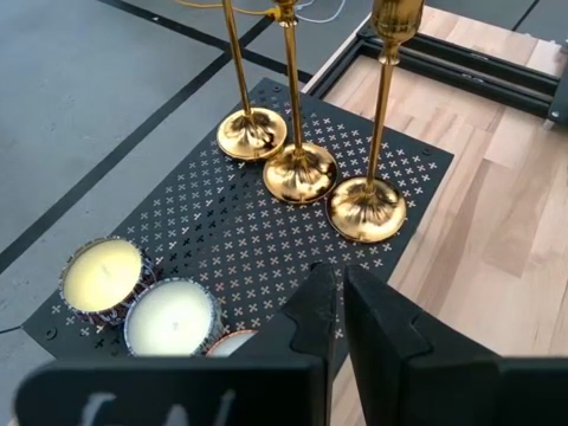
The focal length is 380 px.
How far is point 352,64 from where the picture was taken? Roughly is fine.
I'd estimate 0.63 meters.
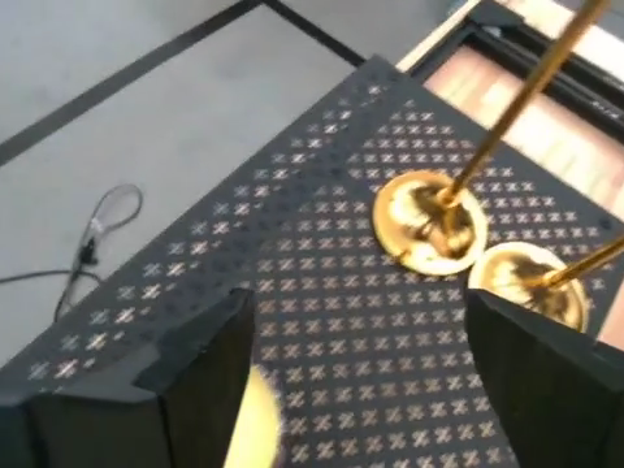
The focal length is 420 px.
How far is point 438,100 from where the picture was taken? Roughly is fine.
I'd estimate 0.29 meters.
